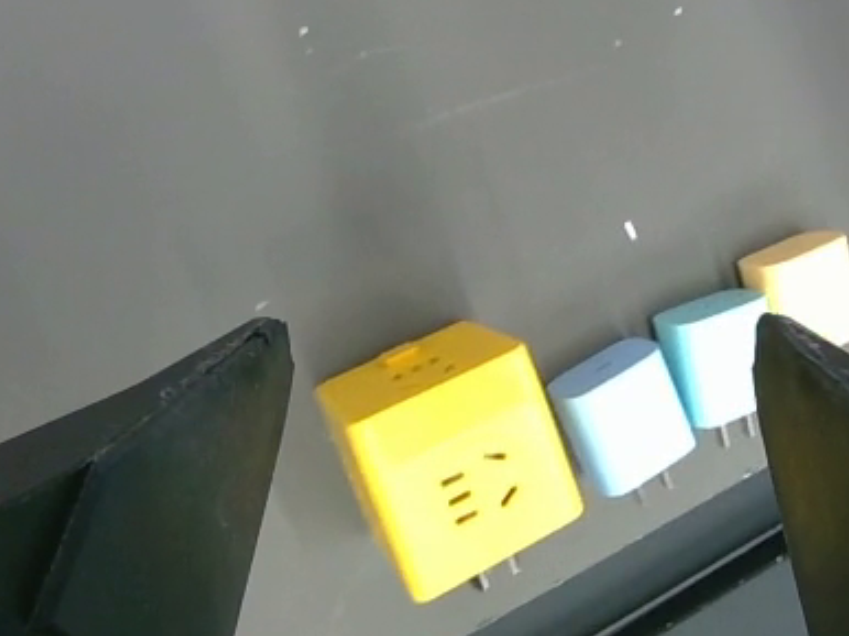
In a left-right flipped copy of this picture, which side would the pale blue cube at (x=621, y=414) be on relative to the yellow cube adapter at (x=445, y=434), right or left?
left
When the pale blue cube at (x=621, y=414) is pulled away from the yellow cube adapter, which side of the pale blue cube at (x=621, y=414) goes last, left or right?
left
